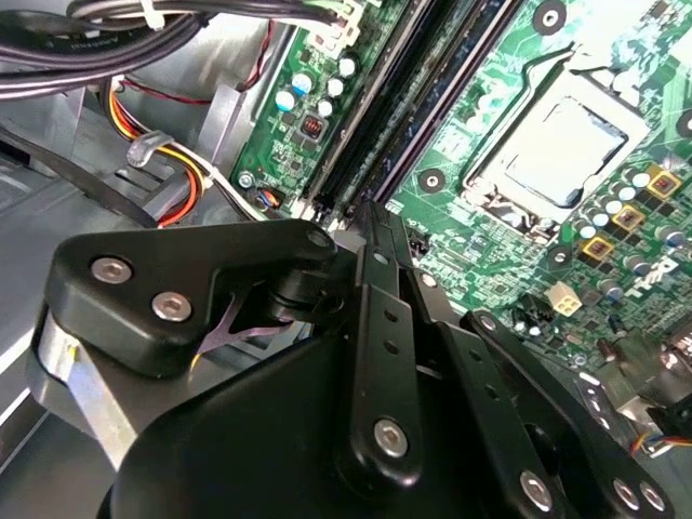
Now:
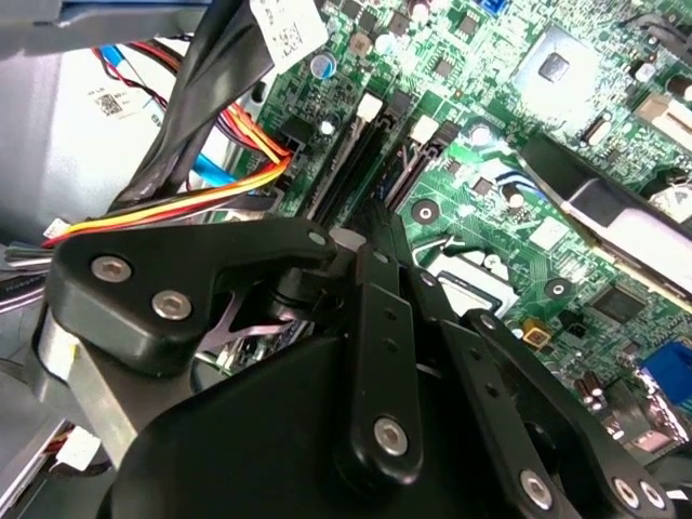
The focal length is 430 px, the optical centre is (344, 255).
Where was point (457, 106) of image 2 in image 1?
out of view
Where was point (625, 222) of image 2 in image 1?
out of view
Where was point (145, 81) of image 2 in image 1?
out of view
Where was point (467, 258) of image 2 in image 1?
[594, 79]
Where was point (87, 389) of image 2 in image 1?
on the gripper
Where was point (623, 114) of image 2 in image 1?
out of view
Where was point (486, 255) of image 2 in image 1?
[616, 75]
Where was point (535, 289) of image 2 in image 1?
[667, 123]
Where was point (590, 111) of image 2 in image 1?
out of view
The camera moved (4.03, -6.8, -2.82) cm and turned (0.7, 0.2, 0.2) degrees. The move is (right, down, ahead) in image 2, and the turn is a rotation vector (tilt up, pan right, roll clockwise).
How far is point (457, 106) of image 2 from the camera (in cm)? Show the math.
In image 1: out of view, so can't triangulate
Depth ≈ 16.3 cm
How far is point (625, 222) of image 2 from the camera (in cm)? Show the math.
In image 1: out of view, so can't triangulate
Depth ≈ 10.8 cm
